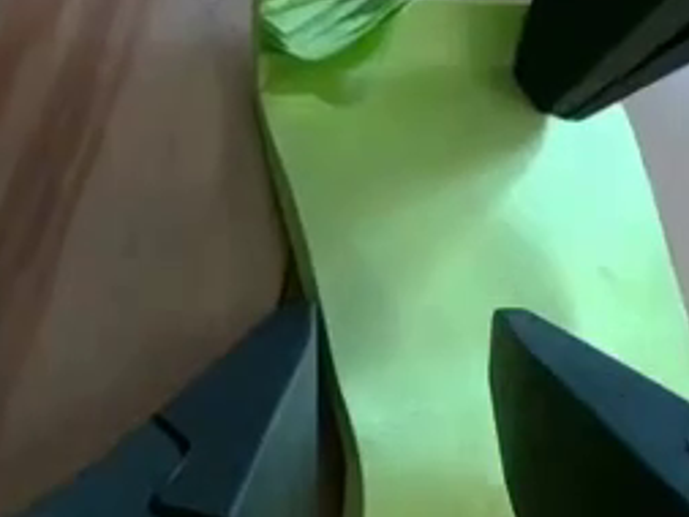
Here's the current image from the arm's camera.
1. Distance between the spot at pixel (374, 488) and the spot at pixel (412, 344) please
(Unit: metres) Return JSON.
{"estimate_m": 0.019}
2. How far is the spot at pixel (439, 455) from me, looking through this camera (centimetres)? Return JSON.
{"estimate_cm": 11.5}
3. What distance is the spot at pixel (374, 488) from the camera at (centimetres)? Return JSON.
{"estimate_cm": 11.0}
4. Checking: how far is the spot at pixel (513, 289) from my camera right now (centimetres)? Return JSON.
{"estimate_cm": 12.5}
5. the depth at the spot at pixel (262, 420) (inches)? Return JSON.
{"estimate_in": 3.0}
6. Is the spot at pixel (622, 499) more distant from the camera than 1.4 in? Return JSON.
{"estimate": true}
